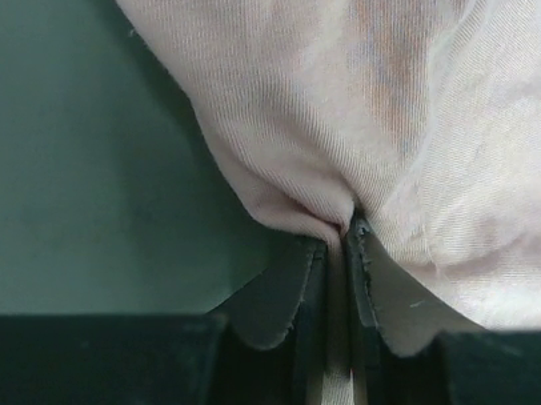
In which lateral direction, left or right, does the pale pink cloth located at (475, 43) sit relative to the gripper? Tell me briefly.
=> Pretty sure it's right.
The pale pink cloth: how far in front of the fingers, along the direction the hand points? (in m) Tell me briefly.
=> 0.041 metres from the fingertips.
